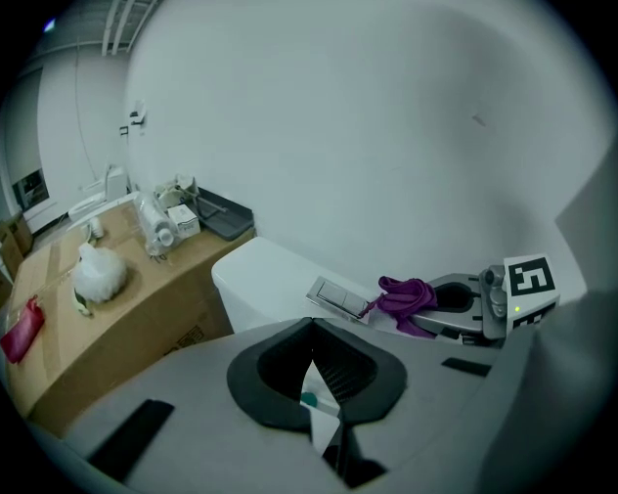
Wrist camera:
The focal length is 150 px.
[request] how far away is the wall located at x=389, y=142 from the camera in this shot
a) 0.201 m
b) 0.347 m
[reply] a)
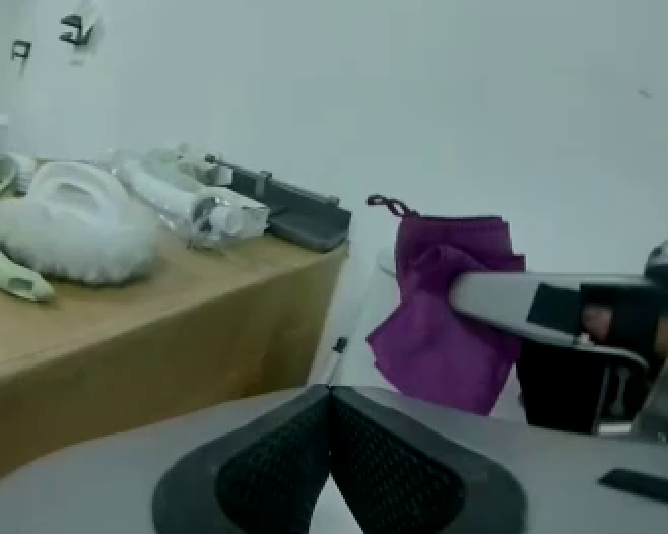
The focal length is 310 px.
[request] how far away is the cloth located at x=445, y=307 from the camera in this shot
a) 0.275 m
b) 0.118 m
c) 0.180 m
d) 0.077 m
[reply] c)
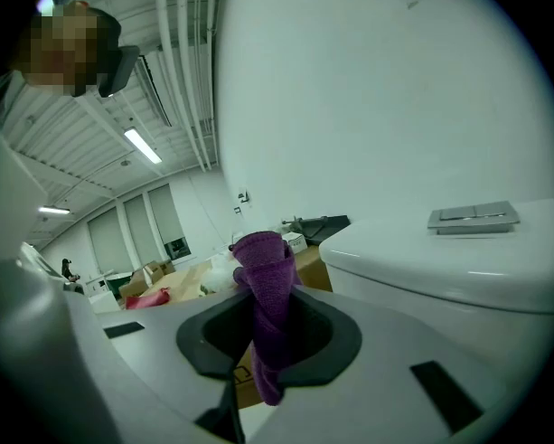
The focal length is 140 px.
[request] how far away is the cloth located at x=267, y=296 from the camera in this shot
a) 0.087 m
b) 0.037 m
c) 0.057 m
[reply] a)
